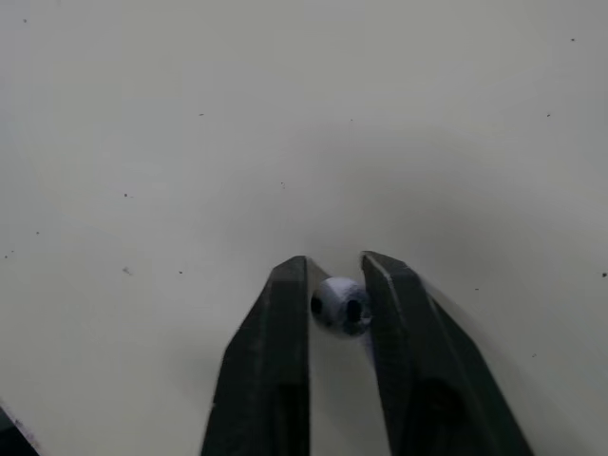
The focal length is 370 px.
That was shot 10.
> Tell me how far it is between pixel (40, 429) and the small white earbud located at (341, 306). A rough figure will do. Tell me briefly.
10 cm
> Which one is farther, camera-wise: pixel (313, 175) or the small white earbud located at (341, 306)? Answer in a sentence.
It's pixel (313, 175).
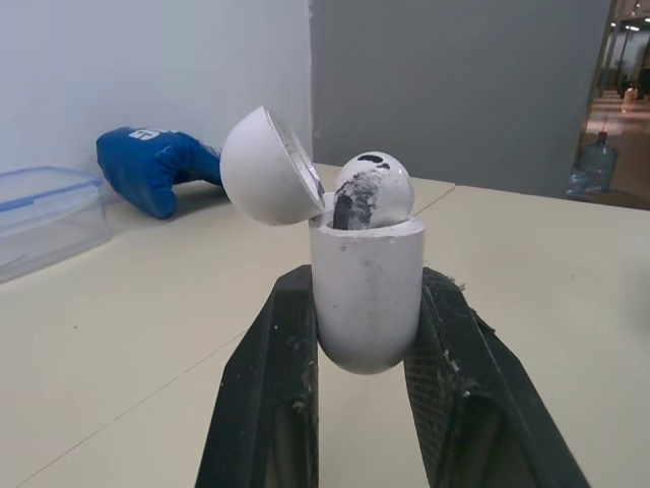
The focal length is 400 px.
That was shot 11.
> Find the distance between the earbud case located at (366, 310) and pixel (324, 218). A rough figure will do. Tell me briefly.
Approximately 2 cm.
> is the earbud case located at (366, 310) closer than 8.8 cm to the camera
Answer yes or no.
yes
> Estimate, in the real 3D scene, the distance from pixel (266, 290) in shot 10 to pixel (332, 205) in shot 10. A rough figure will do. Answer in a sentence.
My estimate is 4 cm.
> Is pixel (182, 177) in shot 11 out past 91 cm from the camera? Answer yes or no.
no
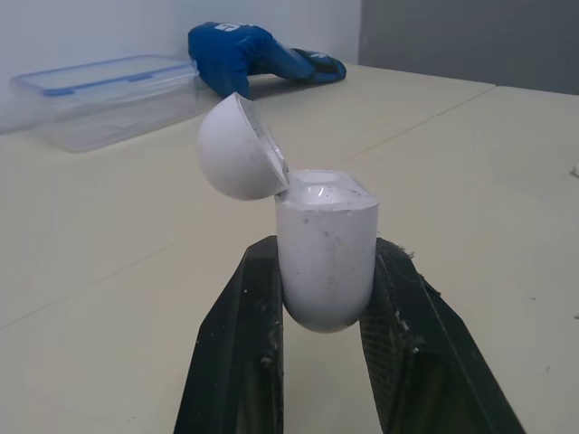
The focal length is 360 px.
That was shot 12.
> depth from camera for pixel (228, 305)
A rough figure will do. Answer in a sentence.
Pixel (228, 305) sits about 7 cm away.
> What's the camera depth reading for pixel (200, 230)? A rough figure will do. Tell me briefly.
Maybe 28 cm.
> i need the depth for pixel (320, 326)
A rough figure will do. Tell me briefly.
About 7 cm from the camera.
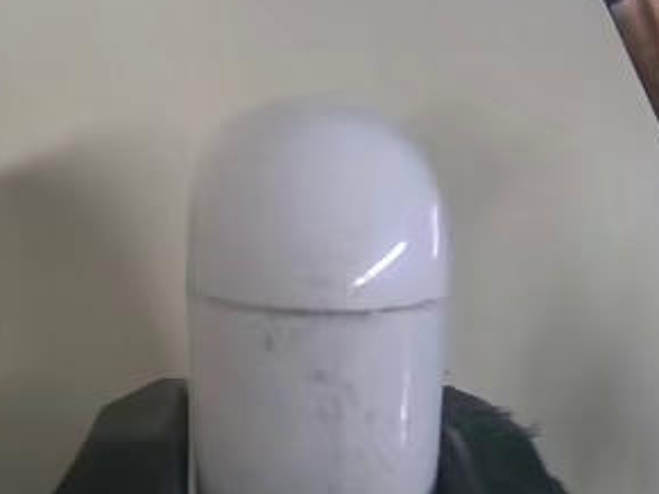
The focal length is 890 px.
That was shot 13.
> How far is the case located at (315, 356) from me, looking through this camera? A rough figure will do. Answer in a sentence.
It's roughly 7 cm from the lens.
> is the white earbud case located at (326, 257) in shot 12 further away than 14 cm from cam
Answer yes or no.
no
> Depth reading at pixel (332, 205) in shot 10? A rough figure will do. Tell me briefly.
Roughly 11 cm.
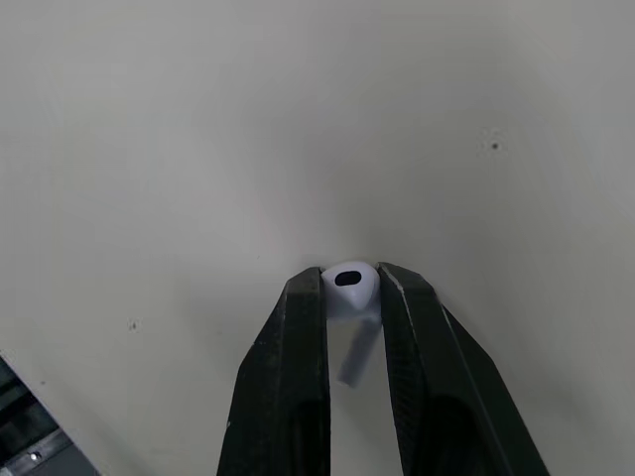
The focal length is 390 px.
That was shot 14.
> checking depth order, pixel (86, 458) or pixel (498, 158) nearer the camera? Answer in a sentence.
Pixel (498, 158) is closest.
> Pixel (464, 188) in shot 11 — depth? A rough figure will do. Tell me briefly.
Approximately 67 cm.
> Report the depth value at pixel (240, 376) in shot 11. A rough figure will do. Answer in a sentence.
The depth is 6 cm.
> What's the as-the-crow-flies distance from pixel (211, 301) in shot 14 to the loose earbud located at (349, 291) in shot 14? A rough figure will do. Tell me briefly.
Just about 4 cm.
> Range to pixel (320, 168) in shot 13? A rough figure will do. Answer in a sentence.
It's 7 cm away.
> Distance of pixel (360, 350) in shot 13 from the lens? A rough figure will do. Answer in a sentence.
It's roughly 7 cm from the lens.
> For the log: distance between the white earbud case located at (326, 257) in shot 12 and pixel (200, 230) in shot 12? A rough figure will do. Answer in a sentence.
They're about 23 cm apart.
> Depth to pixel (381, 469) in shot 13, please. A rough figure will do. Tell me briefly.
About 7 cm.
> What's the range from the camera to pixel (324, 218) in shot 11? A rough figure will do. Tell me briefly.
Estimated at 7 cm.
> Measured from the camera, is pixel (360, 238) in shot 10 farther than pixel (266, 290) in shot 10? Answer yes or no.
yes
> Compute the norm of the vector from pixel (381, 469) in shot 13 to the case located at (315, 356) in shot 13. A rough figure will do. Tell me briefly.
About 1 cm, straight-line.
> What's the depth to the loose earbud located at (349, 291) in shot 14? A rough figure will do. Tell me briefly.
About 9 cm from the camera.
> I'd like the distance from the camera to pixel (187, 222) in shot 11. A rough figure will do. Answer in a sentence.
It's roughly 51 cm from the lens.
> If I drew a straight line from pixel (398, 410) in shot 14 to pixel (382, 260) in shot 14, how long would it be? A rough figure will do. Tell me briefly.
About 4 cm.
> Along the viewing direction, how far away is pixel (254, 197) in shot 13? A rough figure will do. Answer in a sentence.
It's 7 cm away.
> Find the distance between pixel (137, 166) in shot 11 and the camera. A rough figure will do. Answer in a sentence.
It's roughly 52 cm from the lens.
